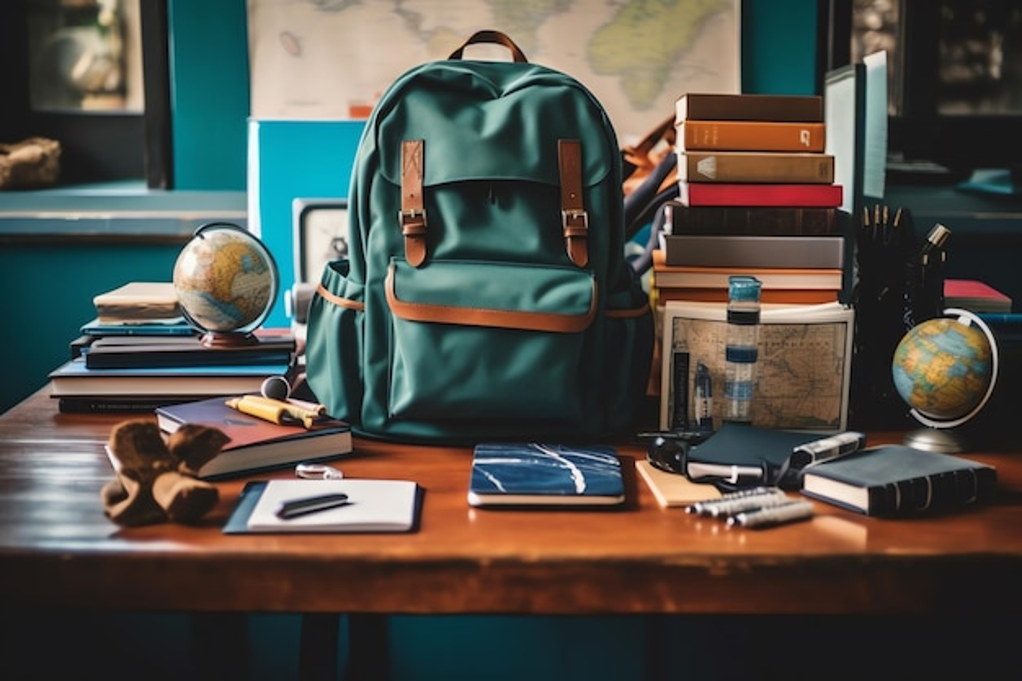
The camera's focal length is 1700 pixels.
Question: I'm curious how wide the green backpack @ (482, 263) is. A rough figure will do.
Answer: 0.3 metres

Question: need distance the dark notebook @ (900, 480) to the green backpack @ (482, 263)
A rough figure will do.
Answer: 0.5 metres

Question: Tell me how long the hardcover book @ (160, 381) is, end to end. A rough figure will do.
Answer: 0.3 metres

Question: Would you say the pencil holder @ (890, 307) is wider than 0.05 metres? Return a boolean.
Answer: true

